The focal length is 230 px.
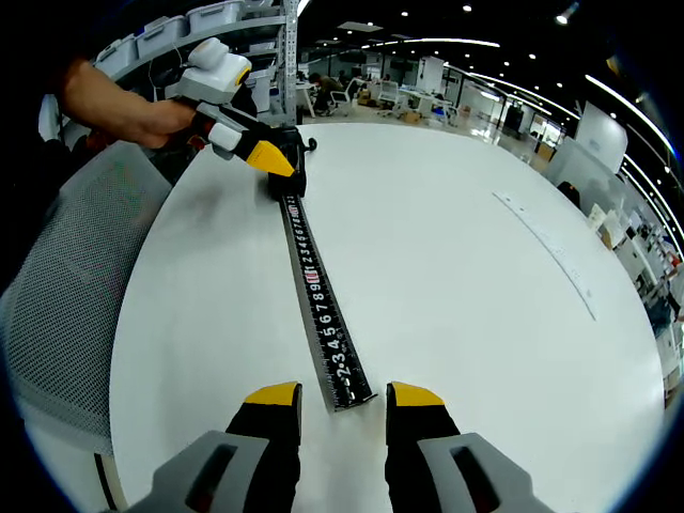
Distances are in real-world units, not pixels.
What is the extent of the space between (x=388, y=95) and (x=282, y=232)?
15.795 ft

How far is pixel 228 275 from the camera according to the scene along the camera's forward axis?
0.608 ft

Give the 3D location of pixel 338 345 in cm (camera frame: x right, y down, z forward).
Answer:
(-0.4, 4.7, 14.1)

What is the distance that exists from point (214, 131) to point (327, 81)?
4.16 meters

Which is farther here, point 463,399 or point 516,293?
point 516,293

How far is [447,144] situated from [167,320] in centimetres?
70.3

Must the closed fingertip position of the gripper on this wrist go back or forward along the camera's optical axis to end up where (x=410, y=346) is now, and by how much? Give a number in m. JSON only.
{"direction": "forward", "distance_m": 0.029}

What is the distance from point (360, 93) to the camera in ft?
11.80

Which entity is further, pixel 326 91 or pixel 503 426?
pixel 326 91

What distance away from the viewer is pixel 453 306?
0.586 ft

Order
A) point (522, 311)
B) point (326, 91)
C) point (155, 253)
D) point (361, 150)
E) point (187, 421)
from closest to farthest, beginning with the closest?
point (187, 421)
point (522, 311)
point (155, 253)
point (361, 150)
point (326, 91)

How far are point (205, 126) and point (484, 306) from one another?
314mm

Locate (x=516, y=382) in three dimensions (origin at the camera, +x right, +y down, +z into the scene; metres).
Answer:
(0.144, 0.091, 0.132)

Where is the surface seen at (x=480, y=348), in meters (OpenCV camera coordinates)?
(0.111, 0.062, 0.153)

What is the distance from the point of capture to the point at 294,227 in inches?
8.54

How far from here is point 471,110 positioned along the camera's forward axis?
352.6cm

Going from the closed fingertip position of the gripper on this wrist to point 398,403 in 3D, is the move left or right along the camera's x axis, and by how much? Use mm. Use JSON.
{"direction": "right", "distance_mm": 19}

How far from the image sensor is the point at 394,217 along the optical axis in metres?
0.25

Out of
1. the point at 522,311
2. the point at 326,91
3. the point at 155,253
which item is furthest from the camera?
the point at 326,91

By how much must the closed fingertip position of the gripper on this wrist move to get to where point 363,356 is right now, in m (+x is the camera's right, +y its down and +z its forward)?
(0.009, -0.004, 0.023)

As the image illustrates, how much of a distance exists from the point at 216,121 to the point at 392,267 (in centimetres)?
21.9

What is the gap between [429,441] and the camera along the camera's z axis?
5.7 cm

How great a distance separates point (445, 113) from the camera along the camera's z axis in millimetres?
3470

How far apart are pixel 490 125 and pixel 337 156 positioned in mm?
5607

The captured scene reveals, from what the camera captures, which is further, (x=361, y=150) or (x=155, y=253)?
(x=361, y=150)

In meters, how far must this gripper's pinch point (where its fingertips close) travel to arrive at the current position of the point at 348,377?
0.002

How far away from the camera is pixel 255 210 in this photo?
0.25m
